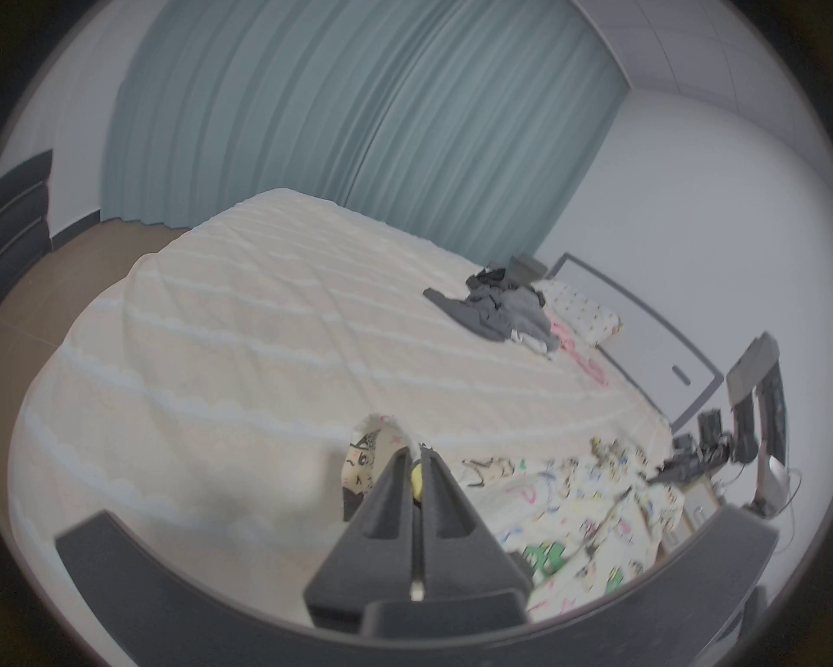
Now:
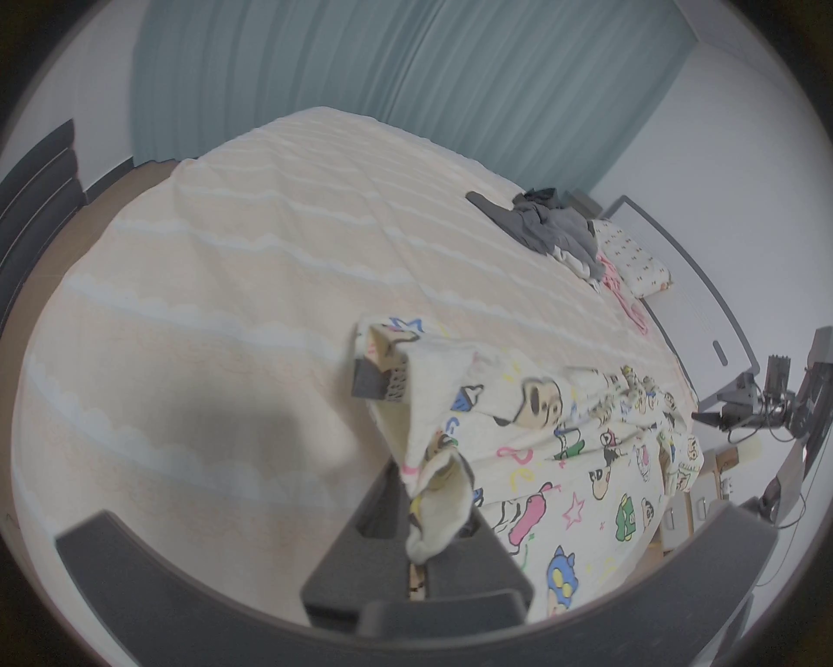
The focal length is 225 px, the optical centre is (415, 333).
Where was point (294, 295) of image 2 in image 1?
[268, 474]
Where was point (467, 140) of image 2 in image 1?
[420, 219]
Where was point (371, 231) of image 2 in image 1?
[335, 370]
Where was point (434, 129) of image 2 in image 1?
[389, 211]
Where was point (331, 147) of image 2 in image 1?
[291, 248]
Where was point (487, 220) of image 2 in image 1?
[445, 317]
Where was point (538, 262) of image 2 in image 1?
[498, 354]
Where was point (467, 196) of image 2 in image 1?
[424, 293]
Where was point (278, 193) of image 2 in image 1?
[236, 326]
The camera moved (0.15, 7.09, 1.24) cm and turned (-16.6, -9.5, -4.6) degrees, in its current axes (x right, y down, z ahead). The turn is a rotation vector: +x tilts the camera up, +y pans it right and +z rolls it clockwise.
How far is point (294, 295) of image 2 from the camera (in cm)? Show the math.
Same point in image 1: (268, 474)
Lens distortion: too large to triangulate
Depth by eye ~ 13.8 cm
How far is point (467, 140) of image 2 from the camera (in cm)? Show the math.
Same point in image 1: (420, 219)
Lens distortion: too large to triangulate
Depth by eye ~ 109.6 cm
